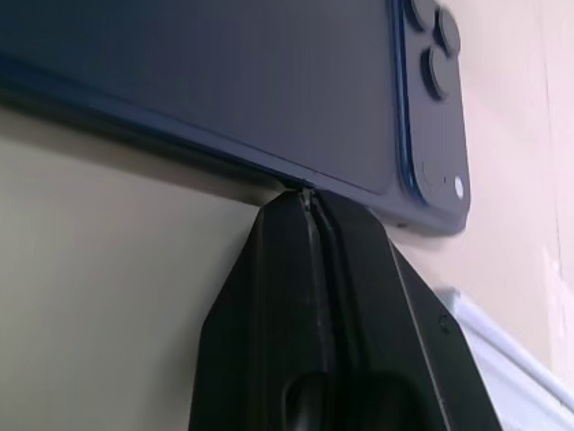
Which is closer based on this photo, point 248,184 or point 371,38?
point 248,184

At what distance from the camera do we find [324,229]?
0.263ft

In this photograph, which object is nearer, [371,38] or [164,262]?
[164,262]

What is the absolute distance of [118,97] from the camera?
7.1 centimetres

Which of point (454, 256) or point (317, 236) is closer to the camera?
point (317, 236)

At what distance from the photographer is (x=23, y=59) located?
62mm

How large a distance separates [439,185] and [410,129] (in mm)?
18

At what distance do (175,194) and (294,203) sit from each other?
19 mm

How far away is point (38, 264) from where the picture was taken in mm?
74

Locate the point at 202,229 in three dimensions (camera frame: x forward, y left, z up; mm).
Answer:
(85, 13, -2)

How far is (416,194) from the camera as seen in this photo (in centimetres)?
13.7

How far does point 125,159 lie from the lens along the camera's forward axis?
77 mm

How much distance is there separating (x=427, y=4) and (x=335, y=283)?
11.6 cm

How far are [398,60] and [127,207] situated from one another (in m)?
0.092

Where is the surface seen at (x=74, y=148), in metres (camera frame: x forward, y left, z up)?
(0.072, 0.029, 0.009)

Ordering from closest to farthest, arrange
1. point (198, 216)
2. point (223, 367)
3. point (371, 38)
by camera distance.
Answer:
point (223, 367) < point (198, 216) < point (371, 38)

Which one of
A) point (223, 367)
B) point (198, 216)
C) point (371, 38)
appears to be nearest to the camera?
point (223, 367)

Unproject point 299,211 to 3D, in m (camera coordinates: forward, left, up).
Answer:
(0.084, -0.002, 0.001)

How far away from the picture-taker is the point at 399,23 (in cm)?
14.6

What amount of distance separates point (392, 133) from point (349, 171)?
26mm

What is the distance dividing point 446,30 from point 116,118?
12.3 cm

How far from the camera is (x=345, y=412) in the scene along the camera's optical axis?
2.46 inches

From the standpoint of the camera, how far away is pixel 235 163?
87mm
